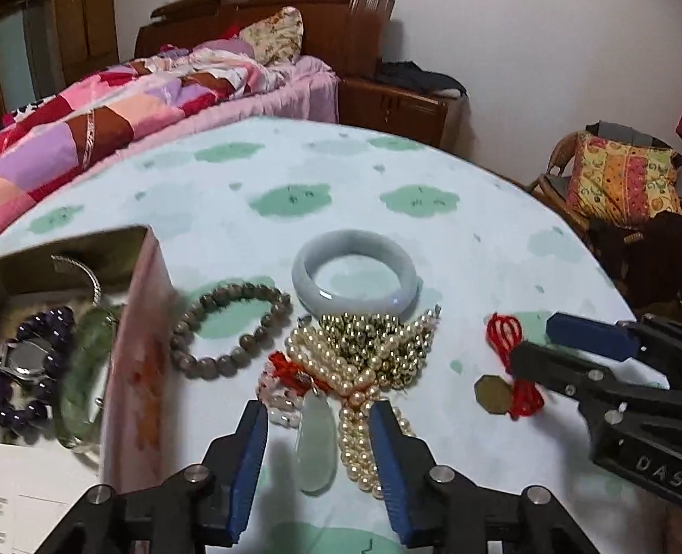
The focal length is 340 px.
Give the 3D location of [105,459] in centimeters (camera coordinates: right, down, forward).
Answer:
(-7.2, 5.4, 7.2)

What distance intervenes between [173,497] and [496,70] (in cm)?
189.6

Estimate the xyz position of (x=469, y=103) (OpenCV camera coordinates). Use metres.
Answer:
(0.688, -0.945, 1.524)

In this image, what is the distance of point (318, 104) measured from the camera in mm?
1352

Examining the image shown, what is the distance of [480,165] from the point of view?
171.1 cm

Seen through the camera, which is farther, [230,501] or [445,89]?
[445,89]

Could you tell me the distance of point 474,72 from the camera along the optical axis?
1.400 metres

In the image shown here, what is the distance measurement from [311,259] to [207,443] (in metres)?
0.121

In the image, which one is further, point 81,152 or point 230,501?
point 81,152

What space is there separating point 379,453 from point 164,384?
0.108 metres

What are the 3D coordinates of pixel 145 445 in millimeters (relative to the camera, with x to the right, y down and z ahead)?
(-77, 65, 103)

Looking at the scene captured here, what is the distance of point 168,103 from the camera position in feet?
2.878

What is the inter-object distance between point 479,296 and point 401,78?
5.086 feet

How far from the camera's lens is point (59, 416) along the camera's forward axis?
102 mm

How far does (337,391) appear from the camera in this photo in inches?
5.62

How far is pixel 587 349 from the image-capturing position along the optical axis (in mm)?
144

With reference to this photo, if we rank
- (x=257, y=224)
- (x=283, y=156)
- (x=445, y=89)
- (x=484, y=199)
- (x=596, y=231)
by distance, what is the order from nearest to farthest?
(x=257, y=224)
(x=484, y=199)
(x=283, y=156)
(x=596, y=231)
(x=445, y=89)

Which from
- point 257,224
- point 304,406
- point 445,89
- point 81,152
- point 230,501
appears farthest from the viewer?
point 445,89

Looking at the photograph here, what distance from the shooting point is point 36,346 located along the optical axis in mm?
126

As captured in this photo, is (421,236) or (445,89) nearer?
(421,236)

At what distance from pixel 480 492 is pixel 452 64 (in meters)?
1.893

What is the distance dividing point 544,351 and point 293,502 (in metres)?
0.127

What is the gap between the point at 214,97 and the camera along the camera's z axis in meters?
1.003
